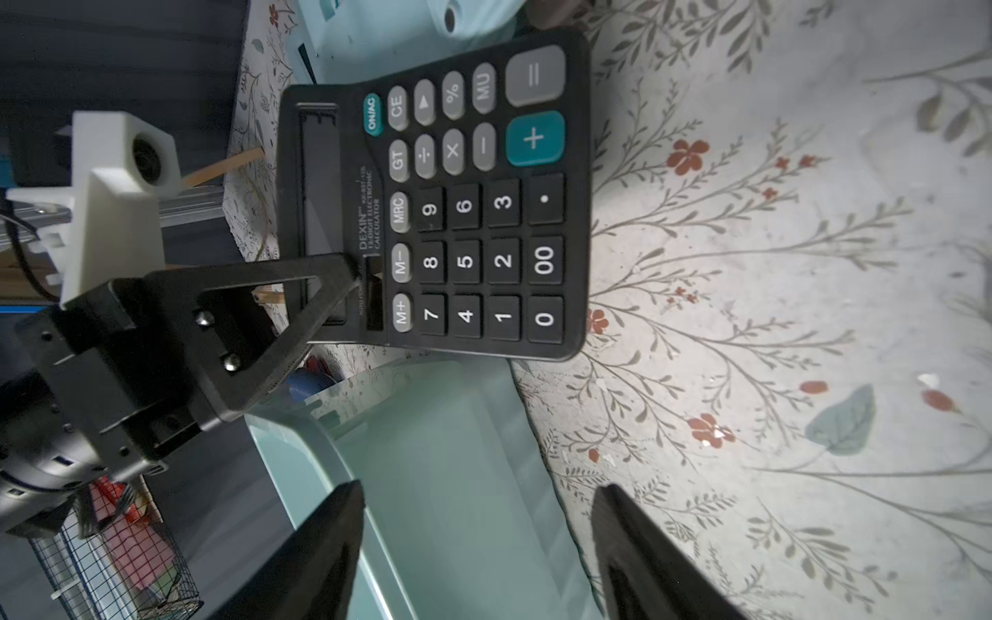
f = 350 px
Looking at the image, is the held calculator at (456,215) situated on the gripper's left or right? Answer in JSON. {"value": "left"}
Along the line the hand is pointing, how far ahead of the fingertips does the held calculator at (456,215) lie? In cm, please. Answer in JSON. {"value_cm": 8.4}
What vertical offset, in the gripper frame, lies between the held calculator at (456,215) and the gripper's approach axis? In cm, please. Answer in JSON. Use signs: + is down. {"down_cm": -5.3}
